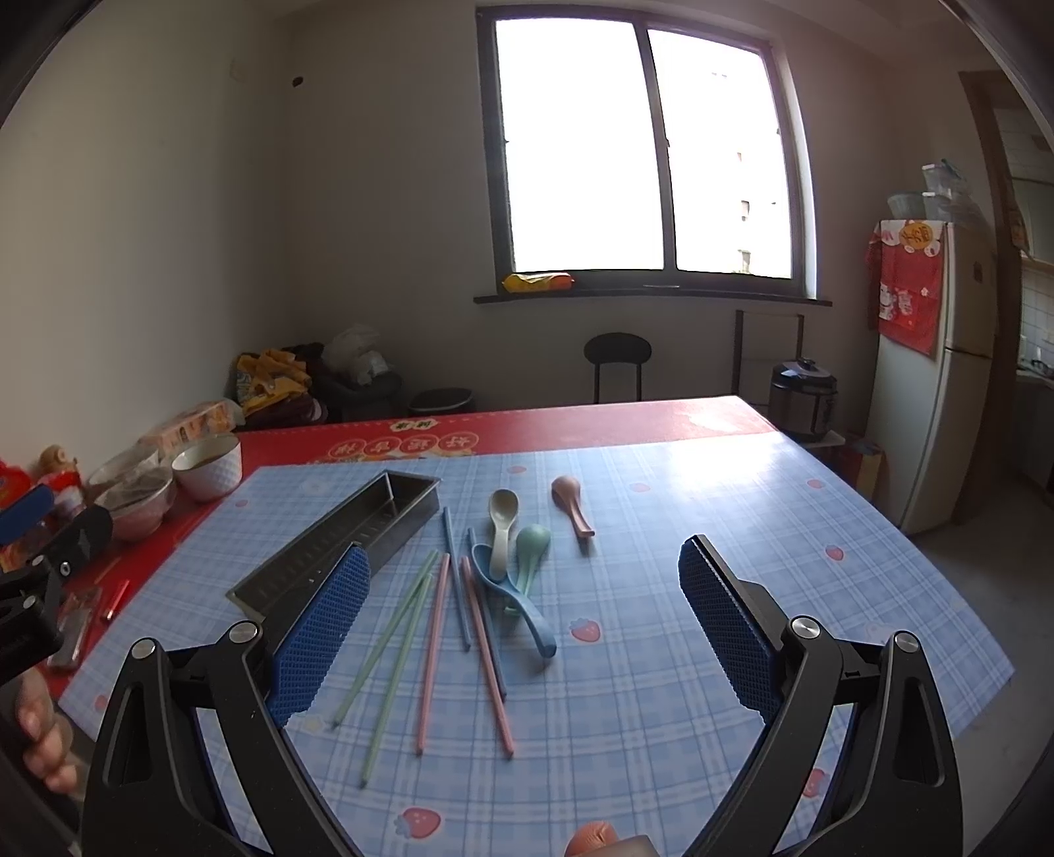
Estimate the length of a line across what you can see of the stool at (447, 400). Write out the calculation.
True span ≈ 23.1 cm
Edge pixels: (409, 404), (472, 399)
Span in the image = sqrt((472 - 409)^2 + (404 - 399)^2) = 63 px
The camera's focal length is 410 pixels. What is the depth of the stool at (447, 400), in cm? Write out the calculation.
Depth = focal length * true span / span in the image = 410 * 23.1 / 63 = 150.3 cm
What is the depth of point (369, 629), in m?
0.329
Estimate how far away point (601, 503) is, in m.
0.501
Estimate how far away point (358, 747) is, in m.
0.214
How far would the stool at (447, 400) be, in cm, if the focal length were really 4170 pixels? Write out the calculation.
Depth = focal length * true span / span in the image = 4170 * 23.1 / 63 = 1529.0 cm
